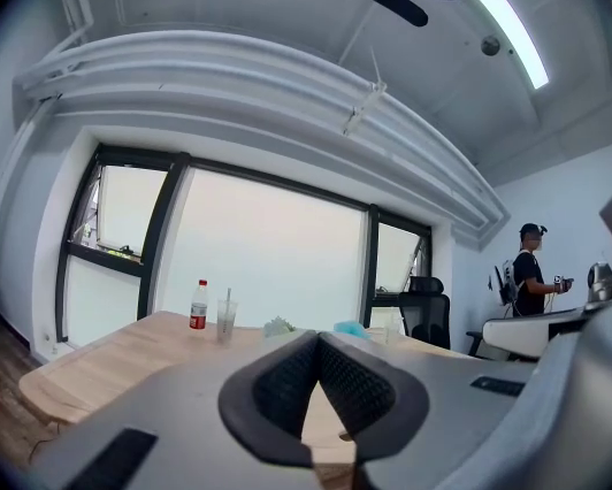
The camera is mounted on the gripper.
Query: depth of the surface at (446, 327)
a) 109.2 centimetres
b) 67.5 centimetres
Result: a) 109.2 centimetres
Query: Which is the more faraway one, the surface at (360, 235) or the surface at (284, 239)?
a) the surface at (284, 239)
b) the surface at (360, 235)
Result: b) the surface at (360, 235)
Query: Find the distance between the surface at (173, 116) and the camera.
a) 390.3 centimetres
b) 81.0 centimetres
c) 231.1 centimetres
d) 136.8 centimetres
Result: b) 81.0 centimetres
Query: How much distance separates the camera from the surface at (192, 223)?
a) 109.2 centimetres
b) 50.4 centimetres
Result: a) 109.2 centimetres
